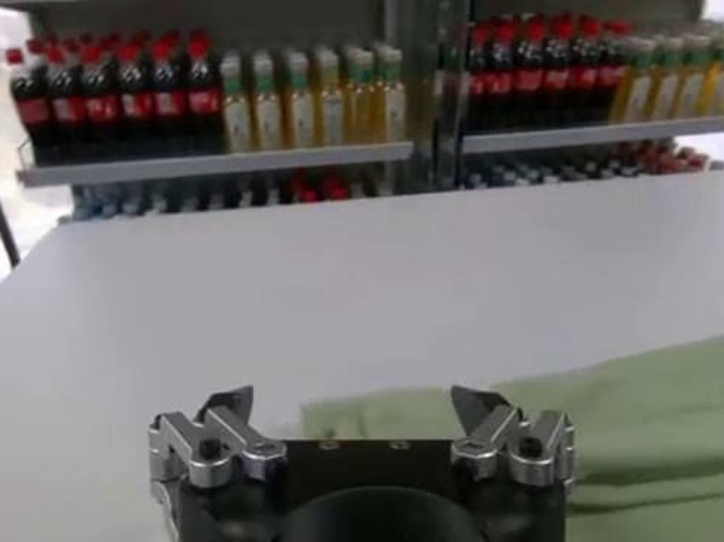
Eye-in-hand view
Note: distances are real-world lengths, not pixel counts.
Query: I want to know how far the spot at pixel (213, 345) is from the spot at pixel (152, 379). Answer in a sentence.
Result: I get 2.1 inches.
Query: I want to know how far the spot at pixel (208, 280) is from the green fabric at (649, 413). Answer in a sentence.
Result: I get 14.6 inches.
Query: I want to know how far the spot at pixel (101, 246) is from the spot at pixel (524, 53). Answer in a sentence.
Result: I get 41.0 inches.
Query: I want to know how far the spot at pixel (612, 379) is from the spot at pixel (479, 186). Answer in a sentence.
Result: I get 41.7 inches.
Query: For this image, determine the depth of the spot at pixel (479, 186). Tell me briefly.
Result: Around 53.0 inches.
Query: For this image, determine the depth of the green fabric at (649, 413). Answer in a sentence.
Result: That's 12.3 inches.
